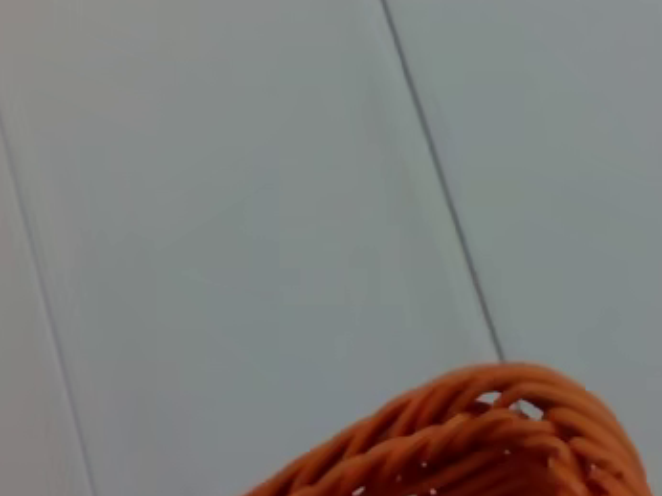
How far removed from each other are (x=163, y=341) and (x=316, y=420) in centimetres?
14.7

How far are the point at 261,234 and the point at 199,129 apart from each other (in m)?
0.089

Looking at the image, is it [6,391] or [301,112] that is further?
[6,391]

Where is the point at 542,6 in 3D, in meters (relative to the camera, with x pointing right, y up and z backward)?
(0.104, 0.119, -0.567)

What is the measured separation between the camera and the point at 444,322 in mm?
613

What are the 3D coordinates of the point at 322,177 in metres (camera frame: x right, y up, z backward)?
(-0.005, 0.041, -0.675)

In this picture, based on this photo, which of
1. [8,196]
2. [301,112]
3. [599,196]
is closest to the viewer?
[599,196]

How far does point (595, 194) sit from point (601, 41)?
0.073 meters

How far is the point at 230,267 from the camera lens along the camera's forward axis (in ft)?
2.399

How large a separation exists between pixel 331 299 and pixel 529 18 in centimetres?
20.0

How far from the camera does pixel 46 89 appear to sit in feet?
2.851

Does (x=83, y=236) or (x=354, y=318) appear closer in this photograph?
(x=354, y=318)

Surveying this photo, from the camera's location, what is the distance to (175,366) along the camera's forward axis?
0.769m

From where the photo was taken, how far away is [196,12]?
0.752m

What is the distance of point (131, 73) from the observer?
0.801 m

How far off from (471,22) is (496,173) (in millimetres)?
81

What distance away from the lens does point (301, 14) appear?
68.5 cm

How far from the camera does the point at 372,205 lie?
25.53 inches

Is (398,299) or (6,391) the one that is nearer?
(398,299)

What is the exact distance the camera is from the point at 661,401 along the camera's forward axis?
1.719ft

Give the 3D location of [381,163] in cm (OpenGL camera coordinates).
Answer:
(2.8, 4.7, -64.3)

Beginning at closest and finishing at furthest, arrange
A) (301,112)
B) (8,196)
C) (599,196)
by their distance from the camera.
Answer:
1. (599,196)
2. (301,112)
3. (8,196)

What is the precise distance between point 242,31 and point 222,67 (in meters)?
0.027
